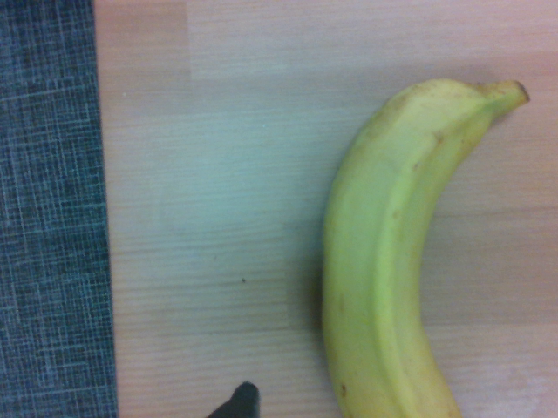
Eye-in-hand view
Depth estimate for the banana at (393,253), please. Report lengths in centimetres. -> 16.6 centimetres
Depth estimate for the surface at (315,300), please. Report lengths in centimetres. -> 19.7 centimetres
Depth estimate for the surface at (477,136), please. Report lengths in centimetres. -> 17.8 centimetres
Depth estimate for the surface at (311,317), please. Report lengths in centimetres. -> 19.7 centimetres
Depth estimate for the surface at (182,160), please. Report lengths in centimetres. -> 19.9 centimetres
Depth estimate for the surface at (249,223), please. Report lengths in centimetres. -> 19.8 centimetres
